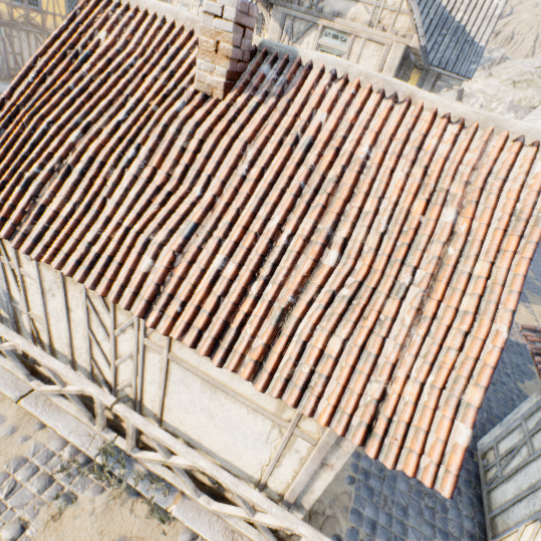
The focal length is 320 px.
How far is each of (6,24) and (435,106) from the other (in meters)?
26.0

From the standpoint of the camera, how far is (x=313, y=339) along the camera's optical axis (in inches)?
141

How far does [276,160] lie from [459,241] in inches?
97.9

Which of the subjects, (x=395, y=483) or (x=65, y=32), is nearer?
(x=65, y=32)

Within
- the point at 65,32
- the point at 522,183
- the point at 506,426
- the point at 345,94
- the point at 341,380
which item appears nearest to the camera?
the point at 341,380

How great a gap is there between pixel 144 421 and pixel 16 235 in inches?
122

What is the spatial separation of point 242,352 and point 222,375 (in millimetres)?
571

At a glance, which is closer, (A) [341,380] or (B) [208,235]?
(A) [341,380]

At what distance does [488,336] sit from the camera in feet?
11.0

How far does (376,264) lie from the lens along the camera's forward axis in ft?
12.2

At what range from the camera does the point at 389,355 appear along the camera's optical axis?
3409 mm

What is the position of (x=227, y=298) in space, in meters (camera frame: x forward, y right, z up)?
(3.85, -0.50, -0.33)

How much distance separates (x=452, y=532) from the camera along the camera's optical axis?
18.2 feet

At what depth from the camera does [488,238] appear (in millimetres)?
3641

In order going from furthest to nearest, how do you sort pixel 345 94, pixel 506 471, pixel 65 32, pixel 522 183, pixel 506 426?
pixel 506 426
pixel 506 471
pixel 65 32
pixel 345 94
pixel 522 183

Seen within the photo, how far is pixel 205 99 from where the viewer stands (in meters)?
4.66

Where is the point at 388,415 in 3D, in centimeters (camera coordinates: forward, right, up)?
(327, 122, -149)

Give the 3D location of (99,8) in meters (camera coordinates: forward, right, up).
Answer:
(5.39, -2.81, 4.34)

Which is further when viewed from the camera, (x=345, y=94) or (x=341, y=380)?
(x=345, y=94)

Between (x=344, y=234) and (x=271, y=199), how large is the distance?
1.03 m

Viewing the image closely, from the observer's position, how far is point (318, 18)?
888 centimetres

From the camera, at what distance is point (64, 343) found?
5350mm

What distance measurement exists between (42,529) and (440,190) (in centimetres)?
680
